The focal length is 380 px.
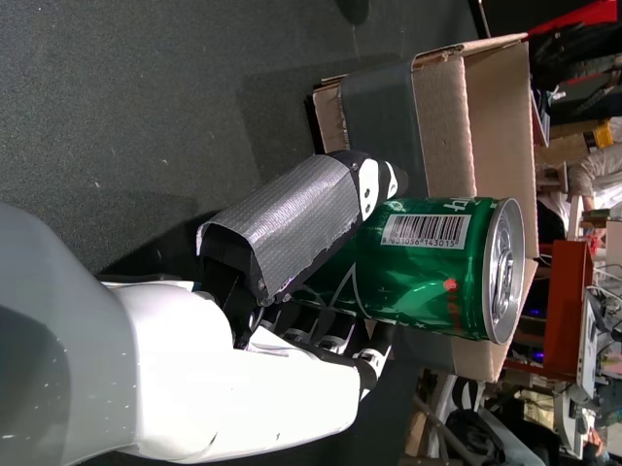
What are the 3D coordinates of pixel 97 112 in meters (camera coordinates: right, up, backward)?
(-0.086, 0.049, -0.150)

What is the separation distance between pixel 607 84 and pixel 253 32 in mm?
1985

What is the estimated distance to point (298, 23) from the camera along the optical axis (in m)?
0.240

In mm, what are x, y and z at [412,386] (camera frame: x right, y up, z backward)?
(95, -146, -363)

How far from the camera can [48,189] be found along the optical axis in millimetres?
137

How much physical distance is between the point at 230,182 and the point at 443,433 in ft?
3.774

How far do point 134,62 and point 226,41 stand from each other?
56mm

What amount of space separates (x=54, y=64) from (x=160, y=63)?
4.3 cm

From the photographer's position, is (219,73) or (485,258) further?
(219,73)

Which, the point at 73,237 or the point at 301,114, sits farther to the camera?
the point at 301,114

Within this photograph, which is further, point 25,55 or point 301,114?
point 301,114

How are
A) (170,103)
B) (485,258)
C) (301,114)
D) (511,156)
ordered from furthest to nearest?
(511,156) → (301,114) → (170,103) → (485,258)

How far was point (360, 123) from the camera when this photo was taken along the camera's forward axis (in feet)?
0.753

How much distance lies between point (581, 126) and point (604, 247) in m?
2.721

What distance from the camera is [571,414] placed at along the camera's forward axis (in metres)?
1.460

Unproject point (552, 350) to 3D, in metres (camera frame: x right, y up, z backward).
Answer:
(0.681, -0.331, -1.074)

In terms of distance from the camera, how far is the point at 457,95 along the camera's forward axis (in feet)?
0.630

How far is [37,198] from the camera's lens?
0.135m

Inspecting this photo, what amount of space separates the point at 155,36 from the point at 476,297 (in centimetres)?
17.1

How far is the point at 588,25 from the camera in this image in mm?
1485

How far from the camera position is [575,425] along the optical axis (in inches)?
61.06

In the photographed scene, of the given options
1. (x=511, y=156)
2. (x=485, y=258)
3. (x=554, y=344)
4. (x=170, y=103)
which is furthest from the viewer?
(x=554, y=344)

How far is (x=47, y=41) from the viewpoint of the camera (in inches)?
5.37
